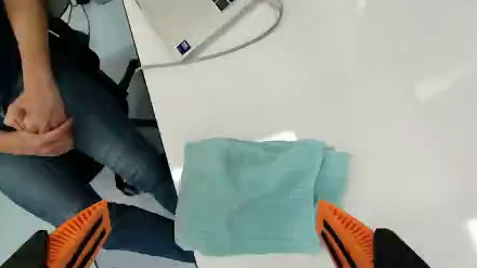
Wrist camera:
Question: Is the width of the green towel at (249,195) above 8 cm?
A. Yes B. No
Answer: A

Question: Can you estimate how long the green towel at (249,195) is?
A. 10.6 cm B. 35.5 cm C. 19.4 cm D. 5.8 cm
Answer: C

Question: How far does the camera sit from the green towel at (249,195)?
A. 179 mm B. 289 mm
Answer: B

